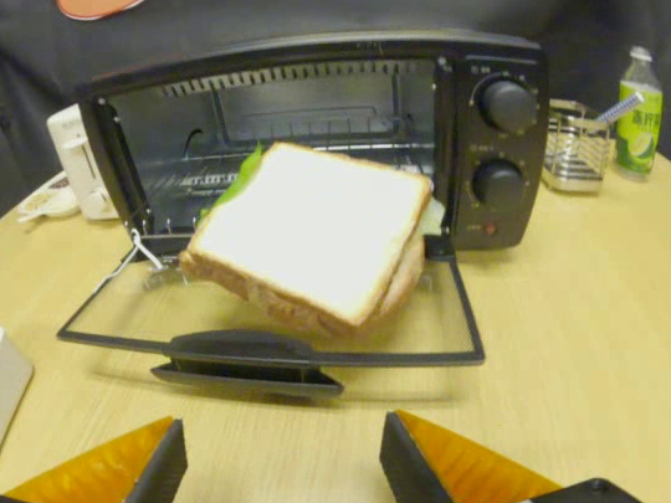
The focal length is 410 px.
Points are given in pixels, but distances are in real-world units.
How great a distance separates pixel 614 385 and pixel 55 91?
1.01 metres

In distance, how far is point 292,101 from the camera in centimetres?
43.7

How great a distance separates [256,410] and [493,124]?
233 mm

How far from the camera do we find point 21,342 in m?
0.25

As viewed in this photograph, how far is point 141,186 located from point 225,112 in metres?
0.20

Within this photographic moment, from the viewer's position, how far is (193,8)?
579 millimetres

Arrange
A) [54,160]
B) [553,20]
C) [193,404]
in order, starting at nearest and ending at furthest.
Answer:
[193,404] → [553,20] → [54,160]

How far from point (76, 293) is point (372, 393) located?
0.899 ft

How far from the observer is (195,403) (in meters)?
0.21

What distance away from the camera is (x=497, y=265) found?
297 millimetres

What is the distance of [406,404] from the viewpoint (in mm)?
203

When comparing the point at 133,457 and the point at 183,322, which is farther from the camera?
the point at 183,322

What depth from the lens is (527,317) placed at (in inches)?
9.84

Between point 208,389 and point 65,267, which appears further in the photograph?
point 65,267

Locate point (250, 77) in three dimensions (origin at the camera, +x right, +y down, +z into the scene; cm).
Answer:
(-4.9, -12.4, 22.7)

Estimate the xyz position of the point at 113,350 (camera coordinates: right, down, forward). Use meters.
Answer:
(-0.153, 0.078, 0.245)

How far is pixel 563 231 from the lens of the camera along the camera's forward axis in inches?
12.98

